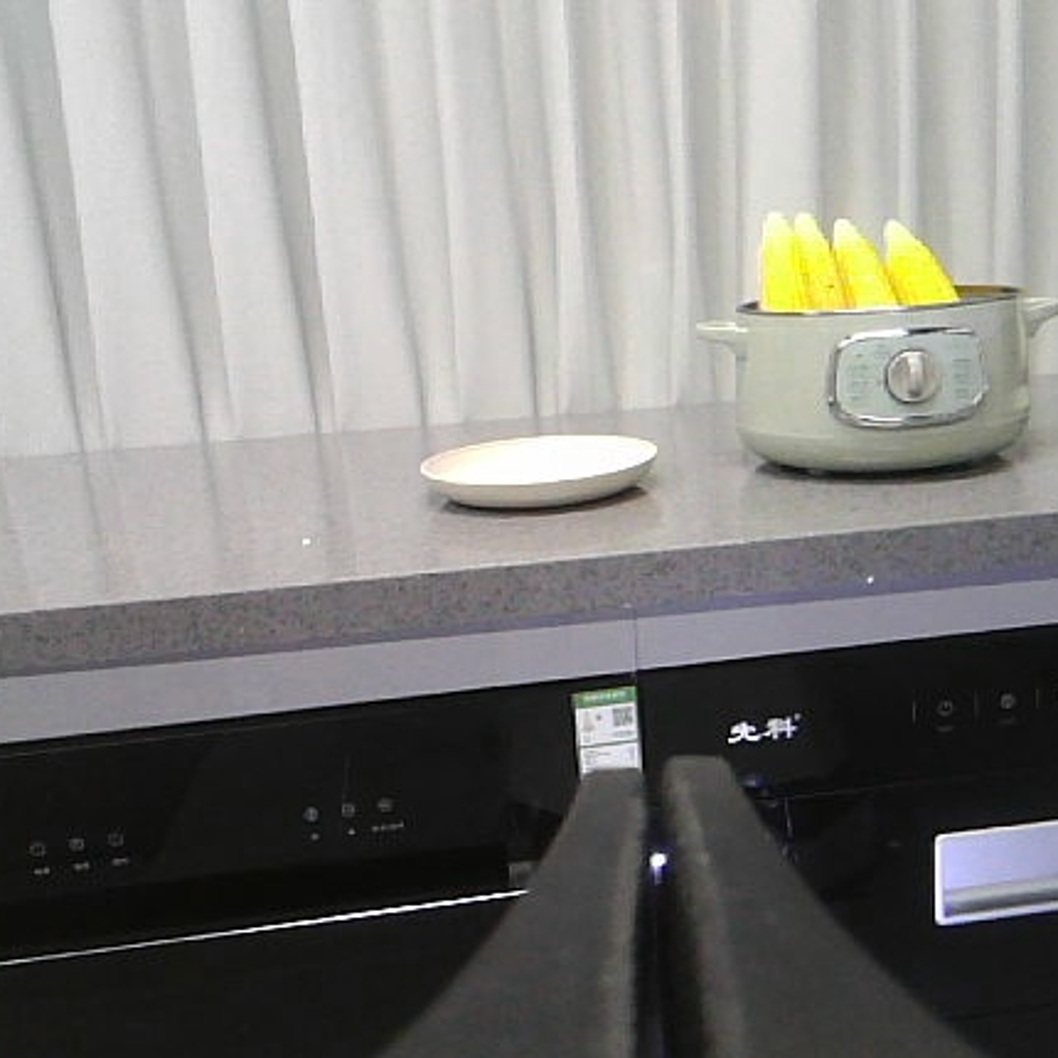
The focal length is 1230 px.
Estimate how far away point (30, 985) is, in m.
0.820
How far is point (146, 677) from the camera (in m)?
0.793
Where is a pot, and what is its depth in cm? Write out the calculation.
Pixel: (864, 387)
Opposite edges: (878, 308), (891, 467)
Span in the image = sqrt((891 - 878)**2 + (467 - 308)**2) = 160 px
Real span ~ 12.1 cm
Depth = focal length * real span / span in the image = 1230 * 12.1 / 160 = 93.0 cm
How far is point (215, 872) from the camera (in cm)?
83.6
